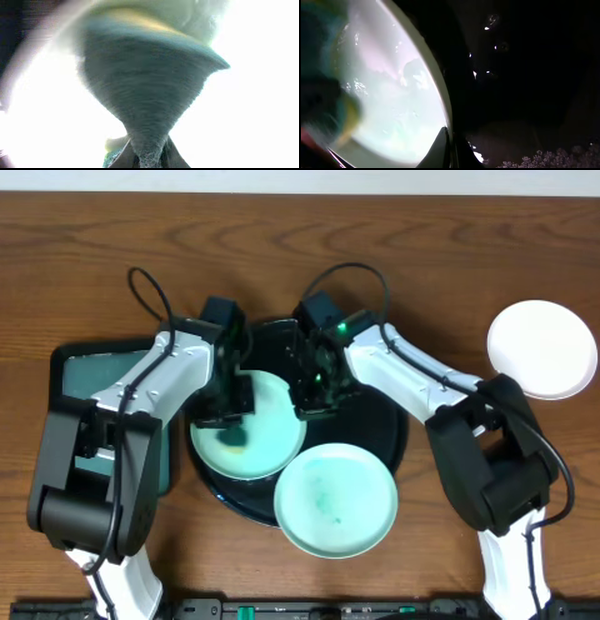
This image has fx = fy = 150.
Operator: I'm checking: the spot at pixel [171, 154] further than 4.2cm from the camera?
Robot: yes
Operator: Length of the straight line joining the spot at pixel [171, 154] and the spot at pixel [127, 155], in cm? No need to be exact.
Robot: 2cm
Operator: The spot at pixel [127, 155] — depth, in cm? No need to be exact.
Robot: 6cm
